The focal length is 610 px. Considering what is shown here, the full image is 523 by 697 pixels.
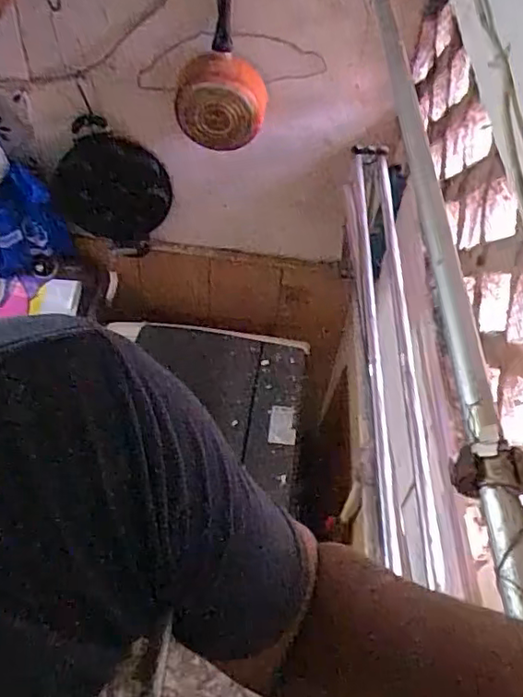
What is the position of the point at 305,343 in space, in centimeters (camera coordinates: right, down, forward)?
(11.8, -1.4, 160.7)

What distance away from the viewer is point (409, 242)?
1.30 m

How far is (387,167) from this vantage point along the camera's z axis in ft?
4.03

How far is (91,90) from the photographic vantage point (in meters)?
1.34

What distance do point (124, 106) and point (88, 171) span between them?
7.50 inches

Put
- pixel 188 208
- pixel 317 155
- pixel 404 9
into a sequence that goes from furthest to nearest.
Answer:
pixel 188 208 > pixel 317 155 > pixel 404 9

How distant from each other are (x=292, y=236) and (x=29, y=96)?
0.70 meters

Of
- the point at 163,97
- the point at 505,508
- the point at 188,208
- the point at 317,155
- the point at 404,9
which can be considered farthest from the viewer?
the point at 188,208

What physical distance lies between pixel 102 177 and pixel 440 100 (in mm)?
811

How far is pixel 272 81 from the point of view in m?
1.32

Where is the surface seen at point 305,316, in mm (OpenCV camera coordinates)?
(121, -87, 1656)

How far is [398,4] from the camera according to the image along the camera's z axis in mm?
1135

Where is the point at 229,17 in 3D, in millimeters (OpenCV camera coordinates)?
(-64, -652, 1201)

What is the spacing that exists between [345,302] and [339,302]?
0.047ft

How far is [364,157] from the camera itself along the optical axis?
1.20m

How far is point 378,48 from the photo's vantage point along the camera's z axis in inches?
46.46

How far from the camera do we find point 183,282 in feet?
5.54

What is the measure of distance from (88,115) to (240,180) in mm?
388

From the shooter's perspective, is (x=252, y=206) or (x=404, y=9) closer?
(x=404, y=9)

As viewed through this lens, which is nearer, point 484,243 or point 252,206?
point 484,243

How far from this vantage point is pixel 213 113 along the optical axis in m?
1.26

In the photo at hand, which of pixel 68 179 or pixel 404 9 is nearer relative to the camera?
pixel 404 9

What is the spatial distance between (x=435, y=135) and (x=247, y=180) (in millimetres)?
552
